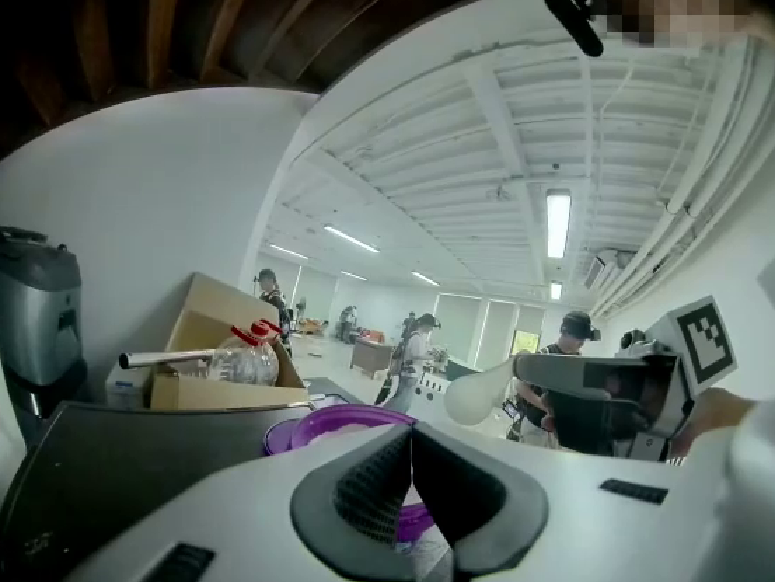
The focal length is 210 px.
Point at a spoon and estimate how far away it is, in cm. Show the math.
Position in the image: (477, 393)
Edge pixels: (446, 409), (507, 386)
Size in pixels = √((507 - 446)² + (409 - 386)²) = 65 px
Actual size ≈ 6.2 cm
Depth = focal length × actual size / size in pixels = 210 × 6.2 / 65 = 20.0 cm
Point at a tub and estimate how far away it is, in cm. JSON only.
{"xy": [330, 424], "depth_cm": 23.0}
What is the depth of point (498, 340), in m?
4.579
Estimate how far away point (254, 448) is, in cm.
29.7
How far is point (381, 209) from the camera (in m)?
2.619
